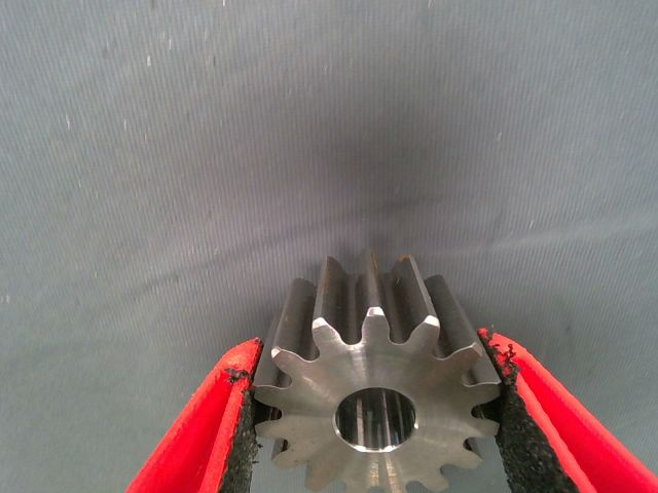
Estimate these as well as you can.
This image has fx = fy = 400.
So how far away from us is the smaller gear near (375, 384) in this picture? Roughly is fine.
About 7cm.
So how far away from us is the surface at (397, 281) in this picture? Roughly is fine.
About 9cm.
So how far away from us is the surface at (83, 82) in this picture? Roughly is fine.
About 10cm.
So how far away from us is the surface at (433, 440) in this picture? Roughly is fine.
About 8cm.
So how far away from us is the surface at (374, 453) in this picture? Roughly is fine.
About 8cm.
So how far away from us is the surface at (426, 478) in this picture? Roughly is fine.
About 8cm.
